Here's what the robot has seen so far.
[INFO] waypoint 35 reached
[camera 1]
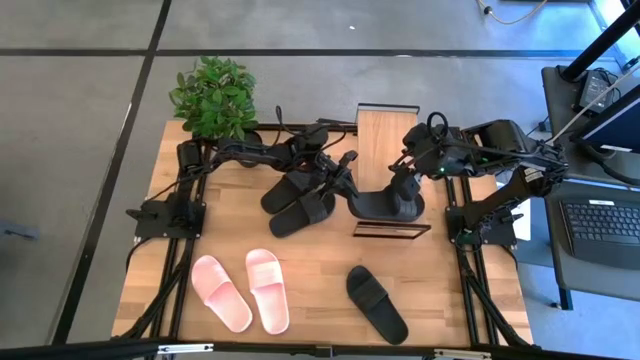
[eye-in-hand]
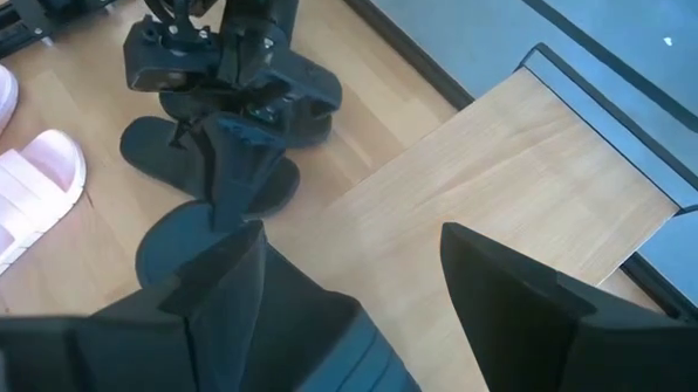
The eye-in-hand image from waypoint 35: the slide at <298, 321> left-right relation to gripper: Left.
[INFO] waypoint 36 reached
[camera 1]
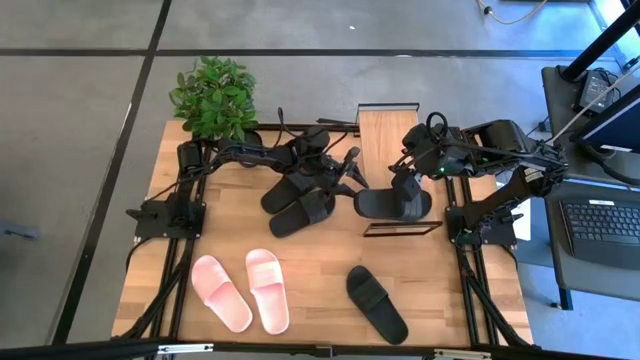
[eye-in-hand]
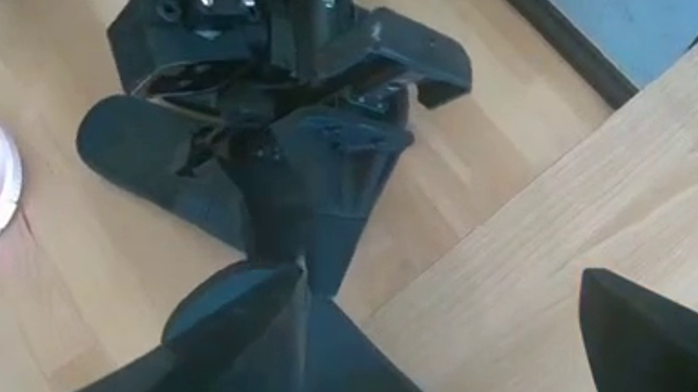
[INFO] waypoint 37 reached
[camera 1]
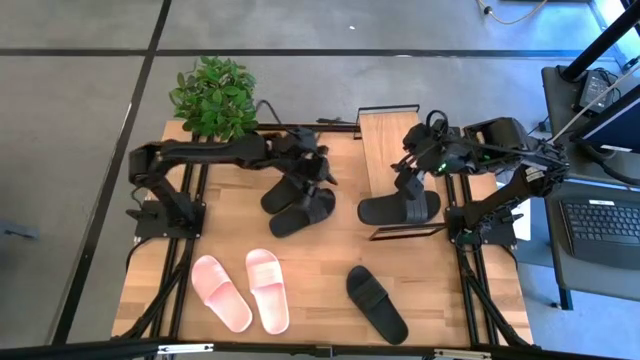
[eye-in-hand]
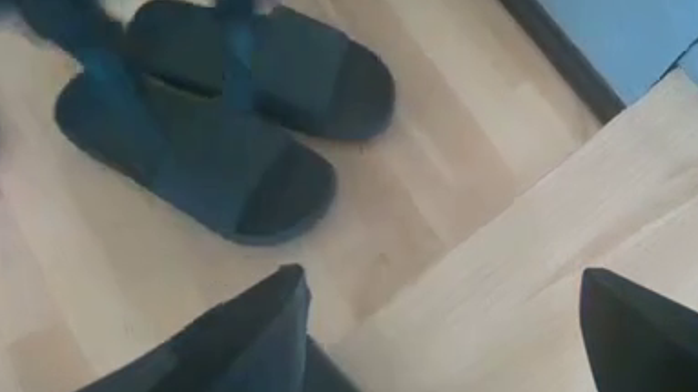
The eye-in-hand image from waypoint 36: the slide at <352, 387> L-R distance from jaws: Left: 3.3cm.
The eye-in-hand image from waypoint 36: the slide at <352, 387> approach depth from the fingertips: 13.5cm.
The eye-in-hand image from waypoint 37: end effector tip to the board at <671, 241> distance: 30.0cm.
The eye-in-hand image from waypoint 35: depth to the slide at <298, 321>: 26.4cm.
